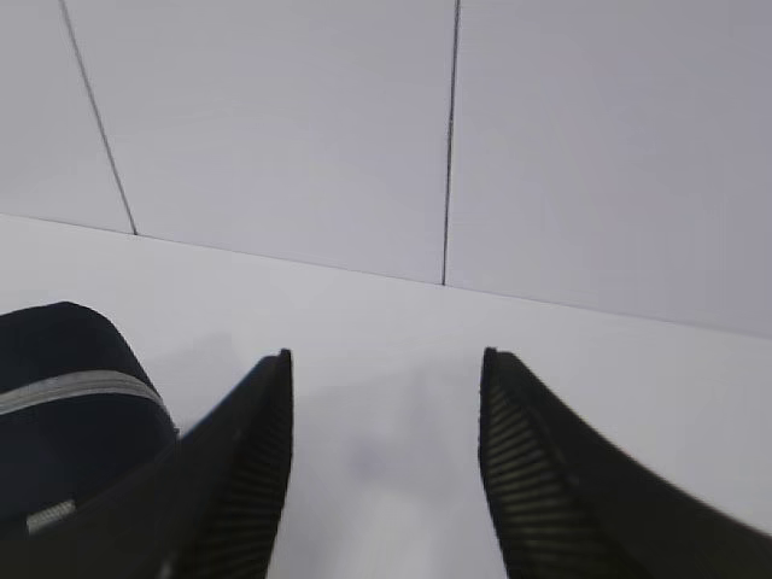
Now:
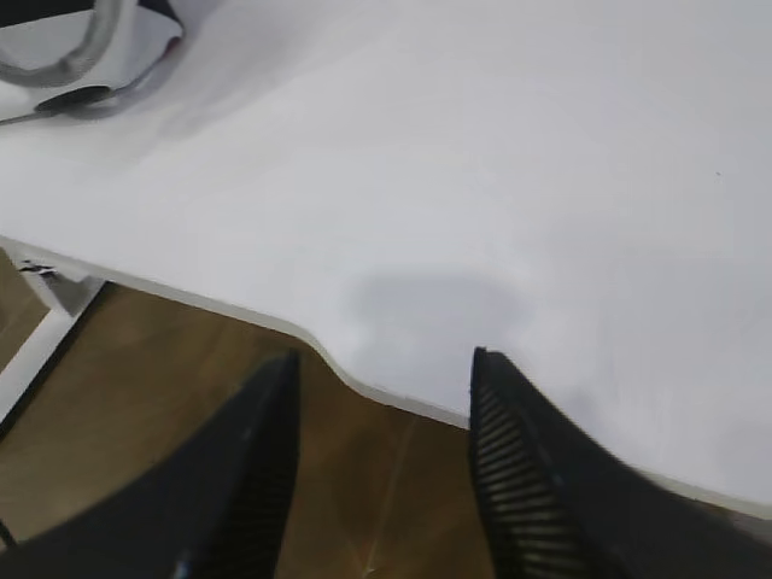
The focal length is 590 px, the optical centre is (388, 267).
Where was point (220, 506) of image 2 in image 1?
on the gripper
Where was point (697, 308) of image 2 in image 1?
out of view
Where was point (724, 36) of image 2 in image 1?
out of view
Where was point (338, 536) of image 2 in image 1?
out of view
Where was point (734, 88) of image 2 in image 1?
out of view
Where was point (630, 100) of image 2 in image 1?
out of view
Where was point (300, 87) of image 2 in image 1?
out of view
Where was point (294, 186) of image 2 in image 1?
out of view
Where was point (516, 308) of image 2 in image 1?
out of view
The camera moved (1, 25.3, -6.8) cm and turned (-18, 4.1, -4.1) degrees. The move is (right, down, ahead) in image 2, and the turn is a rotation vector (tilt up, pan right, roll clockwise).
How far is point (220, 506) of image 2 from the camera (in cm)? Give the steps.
In image 1: it moves with the camera, so can't triangulate
Estimated depth ~ 6.9 cm
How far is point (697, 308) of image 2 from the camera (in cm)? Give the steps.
In image 1: out of view, so can't triangulate
Estimated depth ~ 37.5 cm
